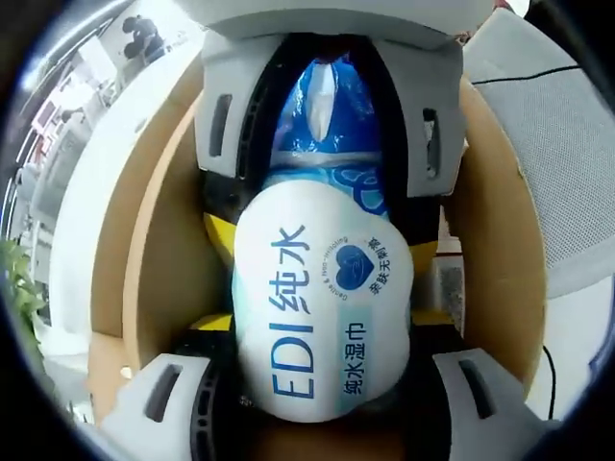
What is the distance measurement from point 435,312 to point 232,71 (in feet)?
0.448

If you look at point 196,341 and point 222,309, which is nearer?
point 196,341

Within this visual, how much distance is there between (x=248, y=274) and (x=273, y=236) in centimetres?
1.9

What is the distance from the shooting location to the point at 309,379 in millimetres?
60

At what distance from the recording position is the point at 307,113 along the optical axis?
109mm

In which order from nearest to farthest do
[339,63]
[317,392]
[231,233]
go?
[317,392], [231,233], [339,63]

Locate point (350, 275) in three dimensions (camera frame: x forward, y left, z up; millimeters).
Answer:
(72, -13, -19)

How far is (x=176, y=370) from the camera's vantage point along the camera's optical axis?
4.5 centimetres

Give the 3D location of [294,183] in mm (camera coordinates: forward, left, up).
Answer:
(83, 9, 16)

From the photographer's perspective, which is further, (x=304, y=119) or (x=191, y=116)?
(x=304, y=119)

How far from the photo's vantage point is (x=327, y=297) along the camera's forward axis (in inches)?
2.76

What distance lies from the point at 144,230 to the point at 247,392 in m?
0.079

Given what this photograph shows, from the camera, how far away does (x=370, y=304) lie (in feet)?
0.225

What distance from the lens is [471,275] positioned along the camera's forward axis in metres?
0.092

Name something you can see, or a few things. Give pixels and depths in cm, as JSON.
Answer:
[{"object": "open brown cardboard shoe box", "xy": [154, 250], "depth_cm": 5.8}]

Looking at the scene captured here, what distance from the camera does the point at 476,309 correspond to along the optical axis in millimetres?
80

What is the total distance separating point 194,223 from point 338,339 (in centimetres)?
7.9

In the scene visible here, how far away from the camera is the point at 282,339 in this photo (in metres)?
0.067
